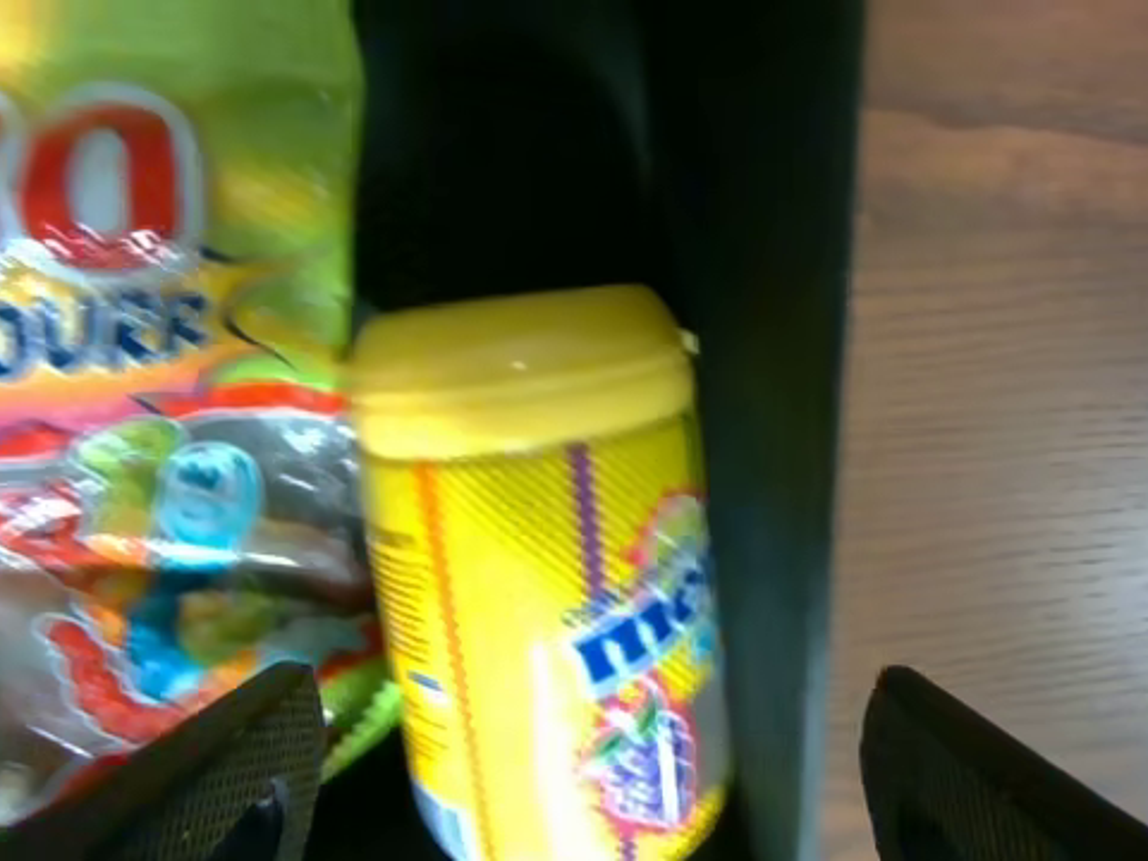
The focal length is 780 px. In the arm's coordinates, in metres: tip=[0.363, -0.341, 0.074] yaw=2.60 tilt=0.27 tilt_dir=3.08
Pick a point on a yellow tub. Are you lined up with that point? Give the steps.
Yellow tub: at (536, 601)
Where the gripper would land: (547, 612)
Offset right in the image ~ -0.002 m
Offset up in the image ~ 0.003 m
Image right, in the arm's axes = (cos(yaw), sin(yaw)) = (cos(2.60), sin(2.60)) = (-0.857, 0.516)
Image up, in the arm's axes = (-sin(yaw), cos(yaw)) = (-0.516, -0.857)
Move = offset right * image right + offset up * image up = -0.002 * (-0.857, 0.516) + 0.003 * (-0.516, -0.857) = (0.000, -0.004) m
Goal = tip + move = (0.363, -0.341) + (0.000, -0.004) = (0.363, -0.345) m
Distance to move = sqrt(0.000**2 + (-0.004)**2) = 0.004 m
Lined up (within 0.02 m)? 0.004 < 0.02, so yes
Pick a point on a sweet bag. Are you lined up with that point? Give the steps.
Sweet bag: at (82, 481)
Where the gripper would land: (547, 612)
Offset right in the image ~ -0.073 m
Offset up in the image ~ 0.012 m
Image right, in the arm's axes = (cos(yaw), sin(yaw)) = (cos(2.60), sin(2.60)) = (-0.857, 0.516)
Image up, in the arm's axes = (-sin(yaw), cos(yaw)) = (-0.516, -0.857)
Move = offset right * image right + offset up * image up = -0.073 * (-0.857, 0.516) + 0.012 * (-0.516, -0.857) = (0.056, -0.048) m
Goal = tip + move = (0.363, -0.341) + (0.056, -0.048) = (0.419, -0.389) m
Distance to move = sqrt(0.056**2 + (-0.048)**2) = 0.074 m
Lined up (within 0.02 m)? 0.074 >= 0.02, so no
